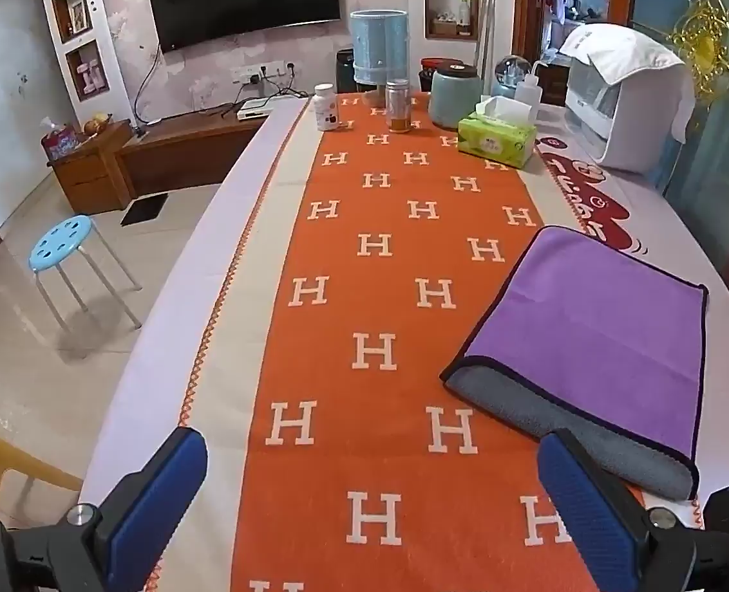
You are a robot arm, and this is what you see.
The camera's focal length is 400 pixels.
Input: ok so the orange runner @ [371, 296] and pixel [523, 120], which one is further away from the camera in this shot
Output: Pixel [523, 120].
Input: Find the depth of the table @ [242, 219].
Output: 59.3 cm.
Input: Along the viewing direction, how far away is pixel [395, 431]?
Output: 34.2 cm.
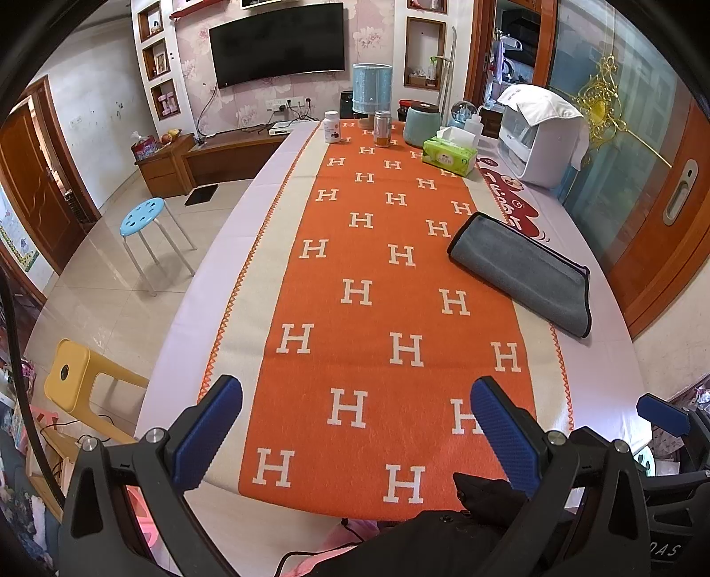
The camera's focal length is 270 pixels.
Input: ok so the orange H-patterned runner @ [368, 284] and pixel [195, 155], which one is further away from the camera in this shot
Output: Pixel [195, 155].
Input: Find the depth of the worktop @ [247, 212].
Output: 53.2 cm.
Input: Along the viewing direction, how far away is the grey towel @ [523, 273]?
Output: 41.4 cm.
